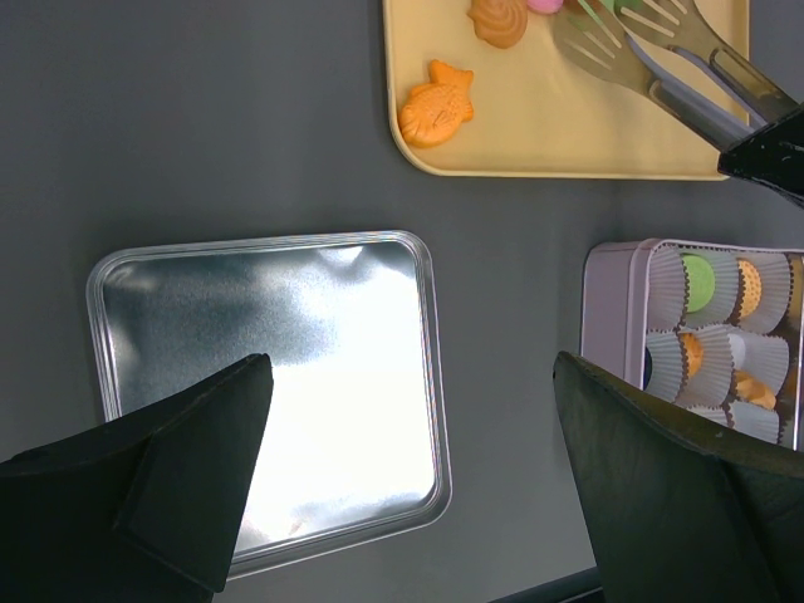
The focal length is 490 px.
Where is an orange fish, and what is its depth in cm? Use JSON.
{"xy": [436, 107], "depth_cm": 28.8}
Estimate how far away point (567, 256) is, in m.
0.351
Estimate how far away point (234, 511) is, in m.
0.118
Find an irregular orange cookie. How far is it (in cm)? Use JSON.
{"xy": [500, 19], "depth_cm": 30.7}
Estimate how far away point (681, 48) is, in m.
0.289
